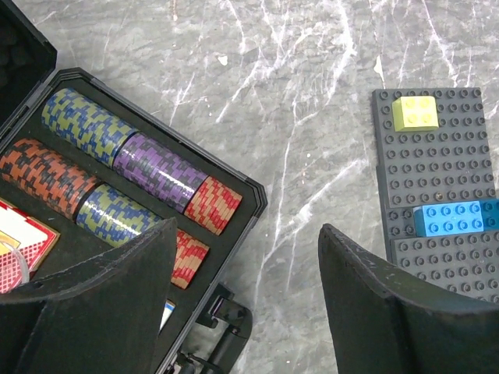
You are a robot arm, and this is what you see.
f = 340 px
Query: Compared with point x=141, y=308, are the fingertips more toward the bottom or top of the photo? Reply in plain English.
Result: The fingertips are nearer the top of the photo than point x=141, y=308.
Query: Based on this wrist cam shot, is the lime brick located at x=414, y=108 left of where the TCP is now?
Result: No.
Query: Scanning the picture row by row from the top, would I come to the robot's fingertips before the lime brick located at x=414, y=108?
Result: No.
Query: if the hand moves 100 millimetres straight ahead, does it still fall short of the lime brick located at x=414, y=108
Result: Yes.
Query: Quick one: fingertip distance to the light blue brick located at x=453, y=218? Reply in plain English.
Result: Close to 279 millimetres.
